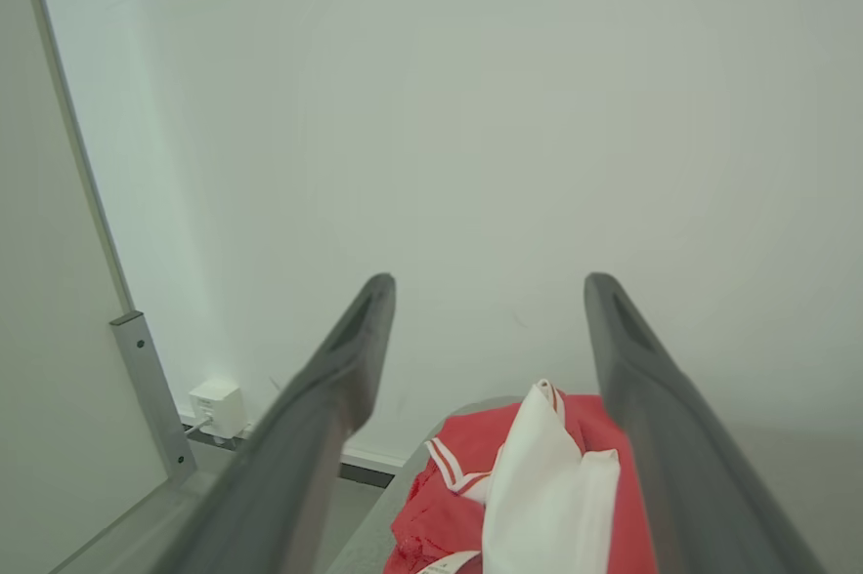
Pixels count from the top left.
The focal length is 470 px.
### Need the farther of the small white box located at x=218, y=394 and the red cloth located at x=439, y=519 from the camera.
small white box

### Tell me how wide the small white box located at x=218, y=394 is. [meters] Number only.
0.095

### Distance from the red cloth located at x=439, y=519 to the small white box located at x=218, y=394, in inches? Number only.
31.2

